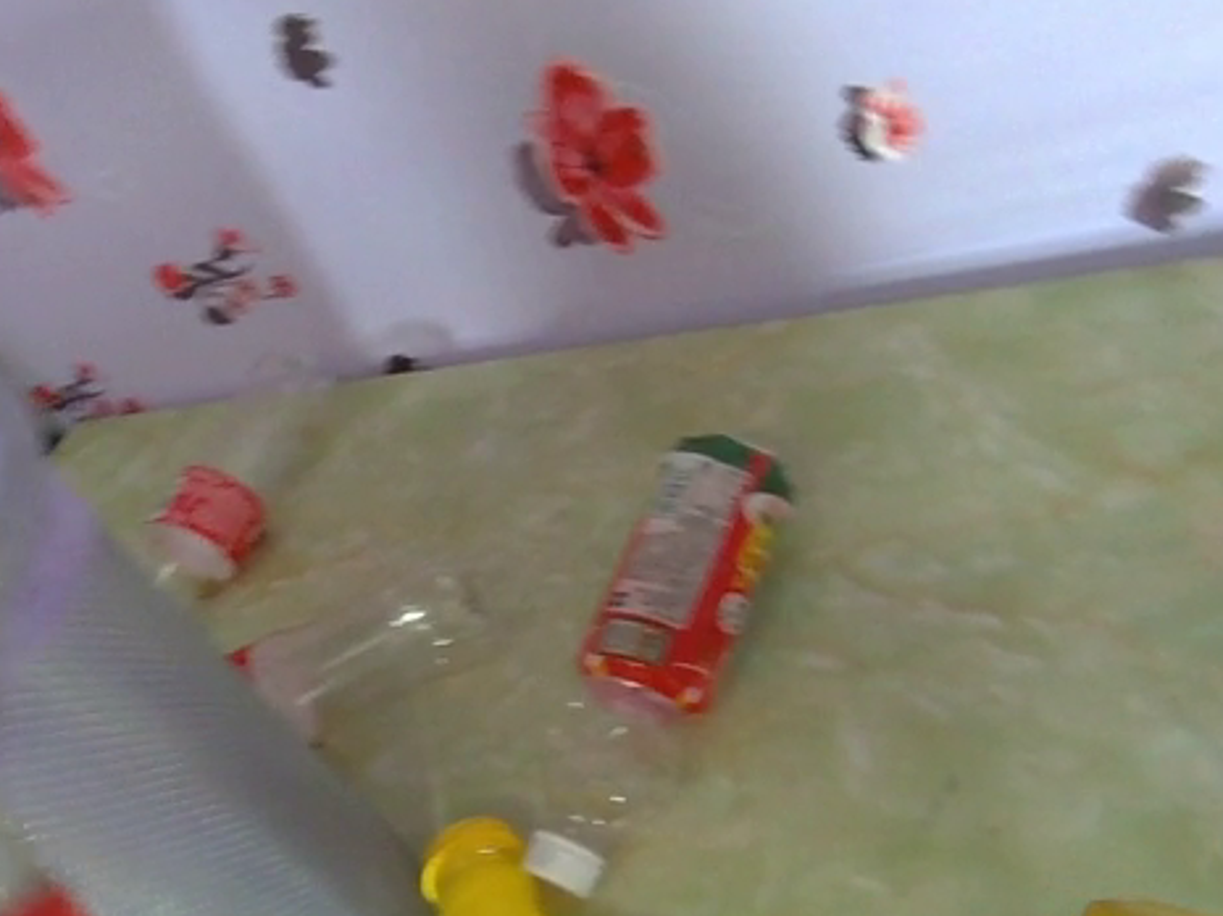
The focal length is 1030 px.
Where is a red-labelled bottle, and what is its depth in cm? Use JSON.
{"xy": [685, 585], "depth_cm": 43.4}
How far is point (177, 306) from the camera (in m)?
0.775
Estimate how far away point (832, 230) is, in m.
0.576
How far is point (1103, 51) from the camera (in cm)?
46.6
